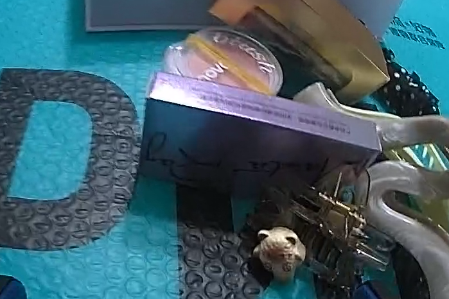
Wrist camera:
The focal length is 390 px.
Question: Looking at this picture, how long is the purple stick box?
Options: 0.051 m | 0.077 m
Answer: 0.077 m

